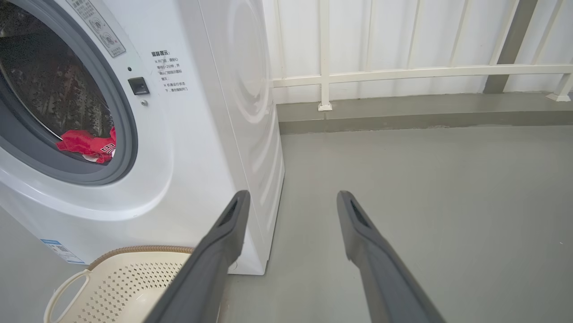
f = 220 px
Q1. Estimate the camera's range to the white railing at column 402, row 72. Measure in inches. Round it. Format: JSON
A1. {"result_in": 38}

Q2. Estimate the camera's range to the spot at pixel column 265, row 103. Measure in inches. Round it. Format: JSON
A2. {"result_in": 21}

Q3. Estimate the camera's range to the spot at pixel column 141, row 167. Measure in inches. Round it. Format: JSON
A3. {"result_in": 14}

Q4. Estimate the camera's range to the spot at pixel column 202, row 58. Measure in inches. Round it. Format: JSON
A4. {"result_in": 10}

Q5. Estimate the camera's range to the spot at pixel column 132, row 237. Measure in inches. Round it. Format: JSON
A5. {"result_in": 18}

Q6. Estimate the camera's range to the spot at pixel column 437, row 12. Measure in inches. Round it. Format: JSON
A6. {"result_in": 34}

